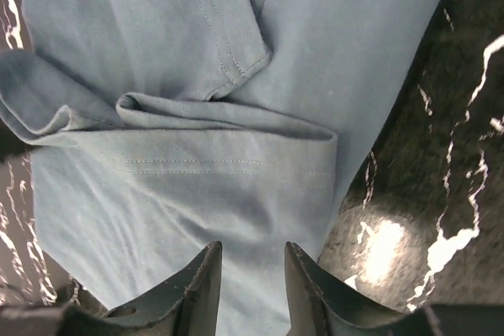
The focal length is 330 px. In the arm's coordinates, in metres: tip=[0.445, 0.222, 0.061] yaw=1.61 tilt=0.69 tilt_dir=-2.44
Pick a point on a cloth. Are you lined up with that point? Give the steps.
Cloth: pixel (185, 193)
Spot straight below the gripper: (269, 234)
Gap right in the image ≈ -0.047 m
Gap up in the image ≈ 0.016 m
Image right, in the arm's axes = (cos(yaw), sin(yaw)) = (cos(1.61), sin(1.61)) = (-0.039, 0.999)
Image up, in the arm's axes = (-sin(yaw), cos(yaw)) = (-0.999, -0.039)
Move = gap right * image right + gap up * image up = -0.047 * (-0.039, 0.999) + 0.016 * (-0.999, -0.039) = (-0.014, -0.048) m
New position = tip + move = (0.445, 0.222) + (-0.014, -0.048) = (0.431, 0.174) m
Distance to move = sqrt((-0.014)^2 + (-0.048)^2) = 0.050 m
Lined up (within 0.02 m)? 0.050 >= 0.02, so no
